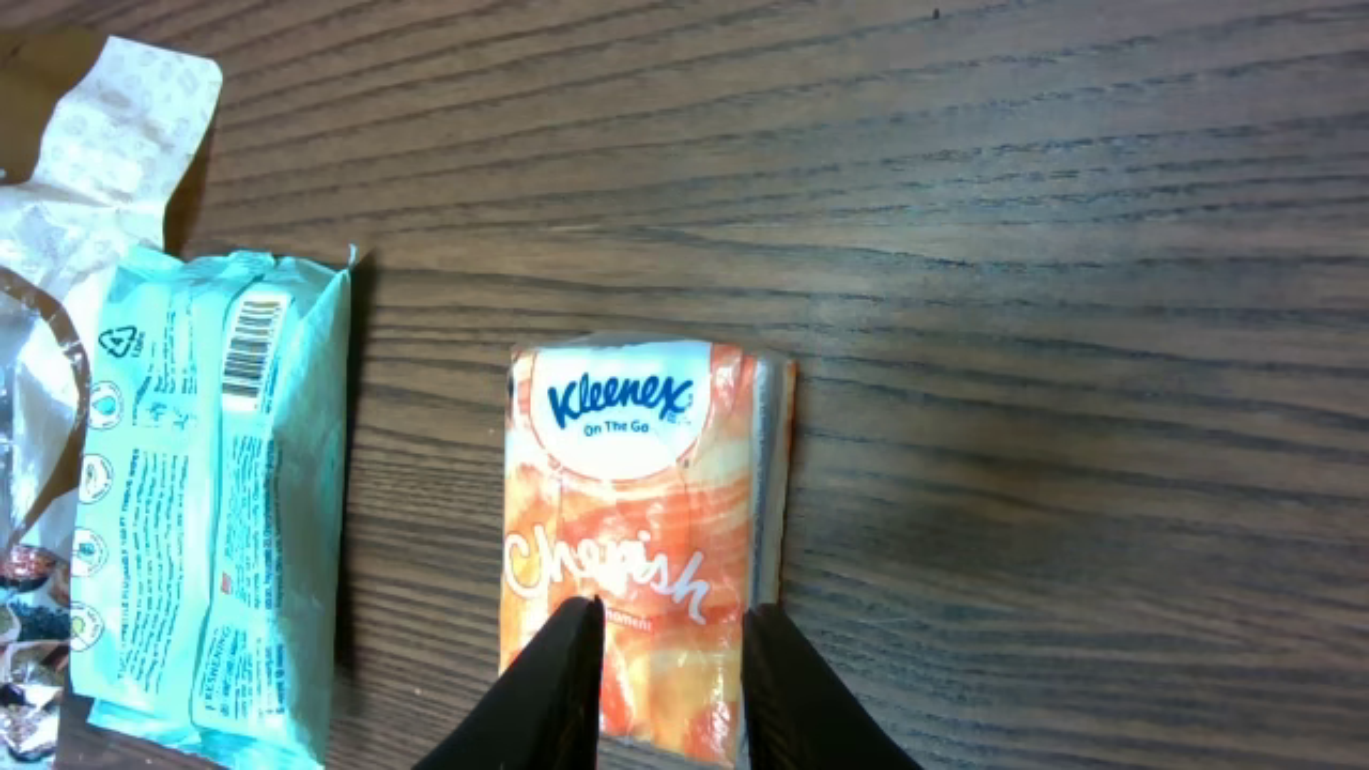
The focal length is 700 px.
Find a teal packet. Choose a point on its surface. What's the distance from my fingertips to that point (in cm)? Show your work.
Where the fingertips would meet: at (677, 637), depth ~ 9.5 cm
Teal packet: at (217, 426), depth ~ 17.0 cm
Ahead = object depth - fingertip depth = 17.0 - 9.5 = 7.5 cm
Right of the fingertips ~ -11.3 cm
Down from the fingertips ~ -2.4 cm
Straight-line distance = sqrt(ahead**2 + right**2 + down**2) = sqrt(7.5**2 + (-11.3)**2 + (-2.4)**2) = 13.8 cm
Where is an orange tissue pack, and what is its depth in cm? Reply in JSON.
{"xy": [696, 392], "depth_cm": 10.9}
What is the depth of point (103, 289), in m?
0.19
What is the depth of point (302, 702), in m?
0.17
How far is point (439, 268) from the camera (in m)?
0.17
